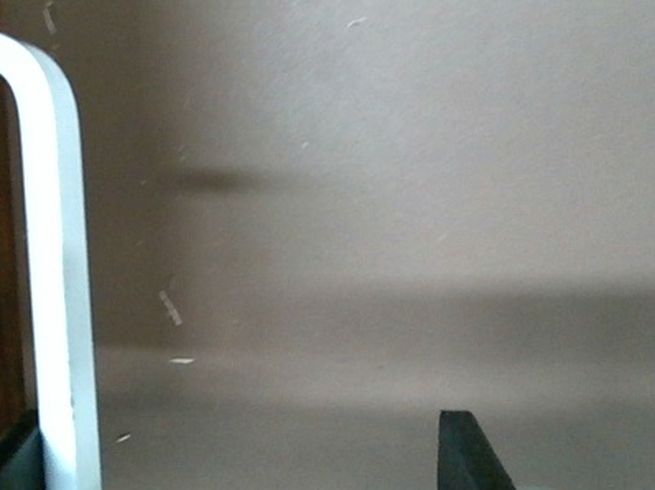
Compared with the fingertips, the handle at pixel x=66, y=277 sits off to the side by 0.04 metres left.
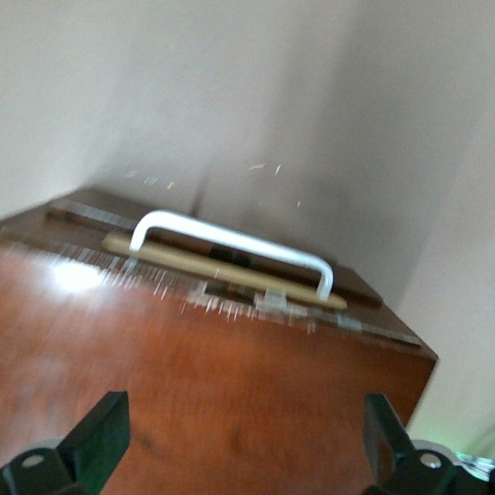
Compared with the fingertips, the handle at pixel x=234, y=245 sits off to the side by 0.02 metres left.
